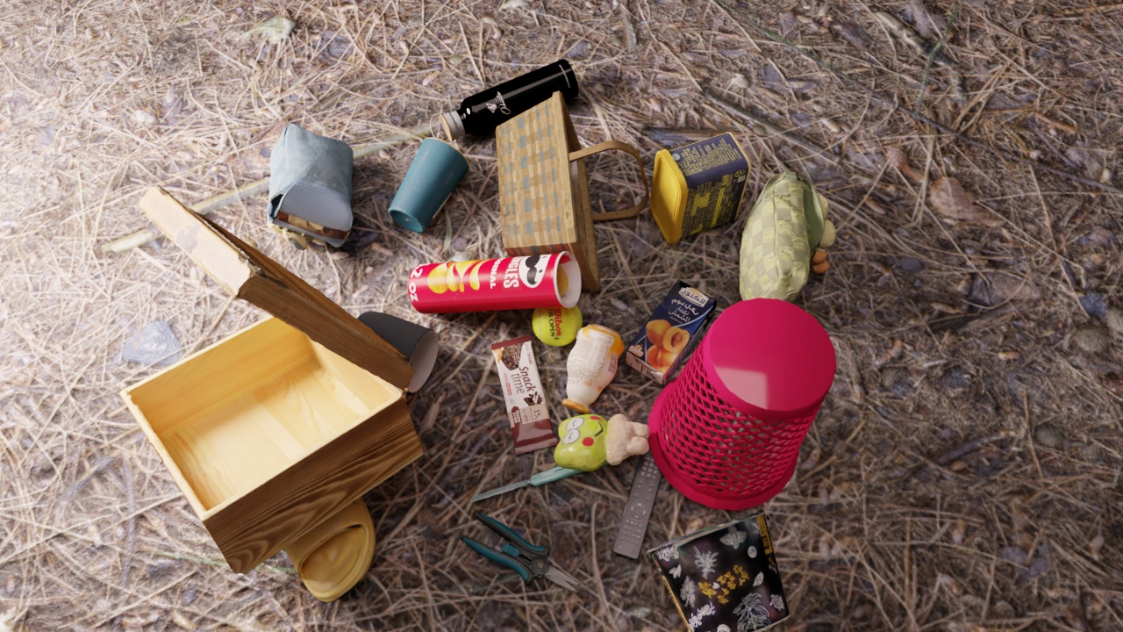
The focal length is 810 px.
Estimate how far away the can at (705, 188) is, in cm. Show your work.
Edge pixels: (649, 205), (750, 166)
Real span across the view ≈ 14.5 cm
Span in the image = √((750 - 649)² + (205 - 166)²) = 108 px
Depth = focal length × real span / span in the image = 810 × 14.5 / 108 = 108.8 cm
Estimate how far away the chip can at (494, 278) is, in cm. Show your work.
Edge pixels: (407, 286), (581, 278)
Real span across the view ≈ 22.3 cm
Span in the image = √((581 - 407)² + (286 - 278)²) = 174 px
Depth = focal length × real span / span in the image = 810 × 22.3 / 174 = 103.8 cm
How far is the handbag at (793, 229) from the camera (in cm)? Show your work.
Edge pixels: (807, 180), (742, 300)
Real span across the view ≈ 17.9 cm
Span in the image = √((807 - 742)² + (300 - 180)²) = 136 px
Depth = focal length × real span / span in the image = 810 × 17.9 / 136 = 106.6 cm
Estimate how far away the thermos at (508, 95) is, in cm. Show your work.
Edge pixels: (442, 130), (576, 77)
Real span across the view ≈ 21.9 cm
Span in the image = √((576 - 442)² + (130 - 77)²) = 144 px
Depth = focal length × real span / span in the image = 810 × 21.9 / 144 = 123.2 cm
